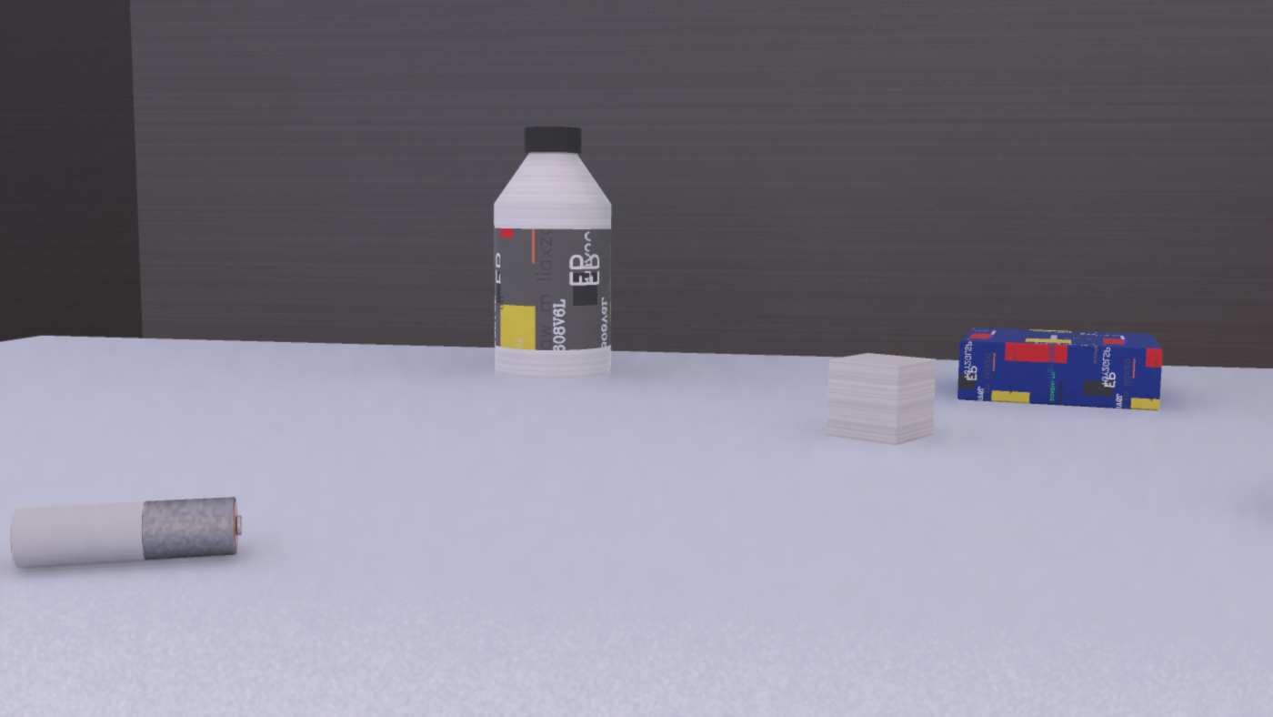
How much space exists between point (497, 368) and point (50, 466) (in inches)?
10.75

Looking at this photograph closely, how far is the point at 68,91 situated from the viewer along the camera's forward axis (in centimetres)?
154.2

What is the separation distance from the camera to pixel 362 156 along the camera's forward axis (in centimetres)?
93.0

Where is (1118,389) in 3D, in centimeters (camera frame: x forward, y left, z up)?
(55.5, -21.5, -1.4)

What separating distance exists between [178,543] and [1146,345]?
17.07 inches

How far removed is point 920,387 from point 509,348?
24.4cm

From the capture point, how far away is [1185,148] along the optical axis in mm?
835

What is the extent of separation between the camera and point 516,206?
2.075ft

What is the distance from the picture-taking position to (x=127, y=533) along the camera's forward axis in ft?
0.972

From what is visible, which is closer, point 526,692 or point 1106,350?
point 526,692

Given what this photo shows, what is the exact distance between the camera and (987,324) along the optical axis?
87.0cm

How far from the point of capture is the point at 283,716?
0.692 ft

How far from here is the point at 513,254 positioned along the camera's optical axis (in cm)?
63.7

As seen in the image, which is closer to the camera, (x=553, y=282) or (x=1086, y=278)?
(x=553, y=282)

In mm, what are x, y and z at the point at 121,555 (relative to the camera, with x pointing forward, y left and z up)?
(298, 123, -47)

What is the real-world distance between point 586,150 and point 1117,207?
0.371 meters

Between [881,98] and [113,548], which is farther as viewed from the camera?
[881,98]
